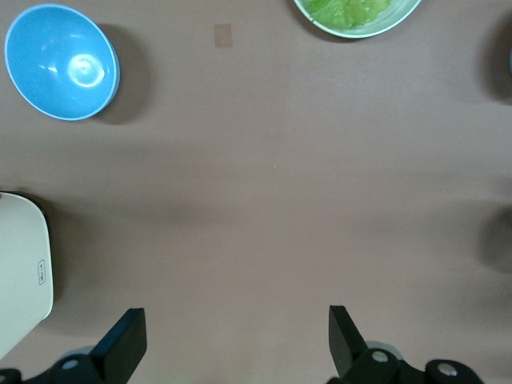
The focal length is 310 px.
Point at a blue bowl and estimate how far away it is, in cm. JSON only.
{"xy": [60, 65], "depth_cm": 42.2}
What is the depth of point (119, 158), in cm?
47.4
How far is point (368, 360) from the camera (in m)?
0.102
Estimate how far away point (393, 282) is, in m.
0.545
